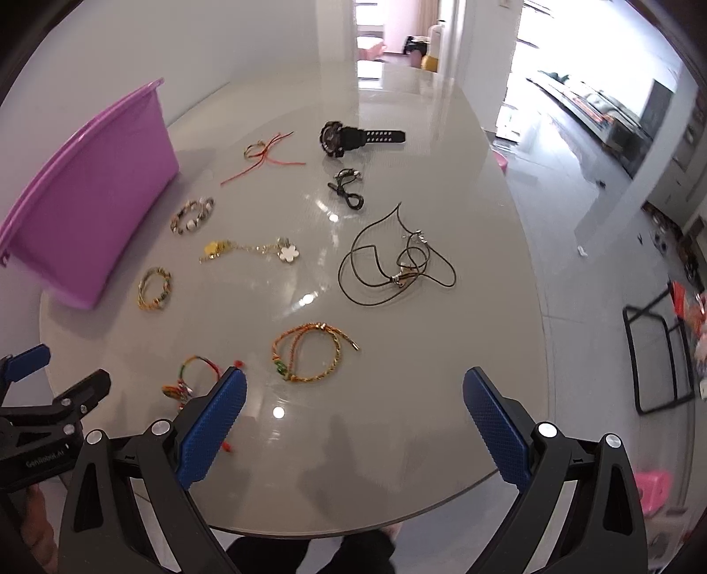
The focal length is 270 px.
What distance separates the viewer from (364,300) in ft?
0.781

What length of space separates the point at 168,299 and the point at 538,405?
377 mm

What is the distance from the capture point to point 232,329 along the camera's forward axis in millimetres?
227

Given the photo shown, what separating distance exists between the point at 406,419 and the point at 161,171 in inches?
18.58

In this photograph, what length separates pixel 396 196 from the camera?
306 millimetres

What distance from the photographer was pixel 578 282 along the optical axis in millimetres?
1084

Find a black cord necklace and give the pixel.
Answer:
(393, 260)

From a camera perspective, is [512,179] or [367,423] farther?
[512,179]

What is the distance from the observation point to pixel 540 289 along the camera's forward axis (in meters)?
1.069

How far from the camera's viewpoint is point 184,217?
0.303 meters

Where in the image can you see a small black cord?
[342, 190]

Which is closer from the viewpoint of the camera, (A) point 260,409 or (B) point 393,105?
(A) point 260,409

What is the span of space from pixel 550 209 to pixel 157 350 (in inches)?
77.54

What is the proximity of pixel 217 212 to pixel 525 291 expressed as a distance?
37.2 cm

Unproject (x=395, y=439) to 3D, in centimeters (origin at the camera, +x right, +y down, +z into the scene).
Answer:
(3.0, 10.2, 18.2)

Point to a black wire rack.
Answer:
(663, 353)

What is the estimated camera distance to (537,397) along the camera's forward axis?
0.189m

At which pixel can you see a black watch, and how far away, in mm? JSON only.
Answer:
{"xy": [353, 137], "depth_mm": 313}

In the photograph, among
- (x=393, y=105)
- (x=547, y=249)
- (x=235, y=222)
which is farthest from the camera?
(x=547, y=249)

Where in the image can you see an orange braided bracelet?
(309, 350)

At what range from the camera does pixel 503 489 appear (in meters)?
0.688

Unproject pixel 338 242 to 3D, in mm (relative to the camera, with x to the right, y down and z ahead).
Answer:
(-16, -60, 272)
